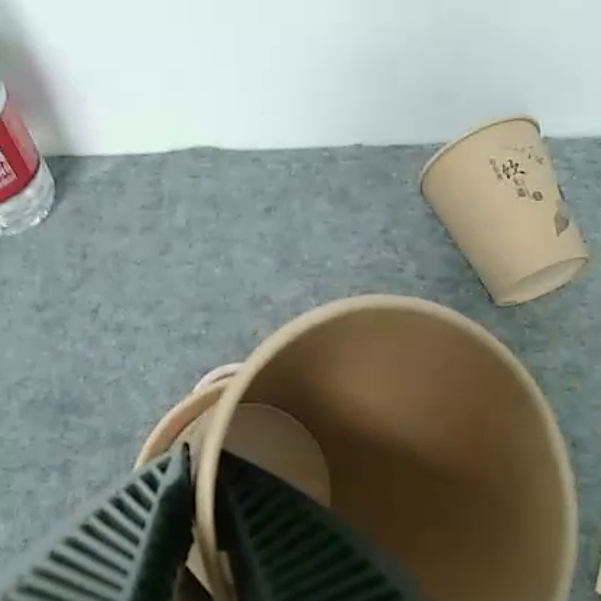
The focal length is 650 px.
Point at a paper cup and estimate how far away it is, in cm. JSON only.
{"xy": [487, 184], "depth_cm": 36.1}
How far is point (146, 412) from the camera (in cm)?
36.7
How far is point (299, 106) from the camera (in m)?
0.43
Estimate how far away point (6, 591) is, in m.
0.09
